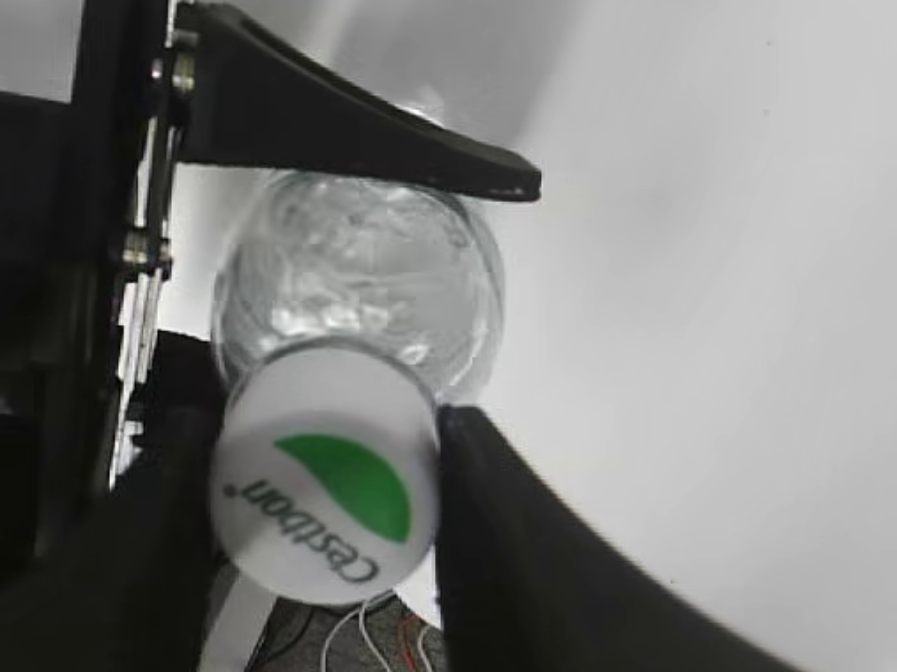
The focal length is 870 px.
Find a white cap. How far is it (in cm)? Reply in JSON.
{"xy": [324, 462], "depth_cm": 10.6}
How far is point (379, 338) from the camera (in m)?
0.159
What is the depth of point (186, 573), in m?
0.097
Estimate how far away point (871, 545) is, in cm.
30.1
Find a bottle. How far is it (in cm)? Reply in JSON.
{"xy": [360, 303], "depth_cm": 16.0}
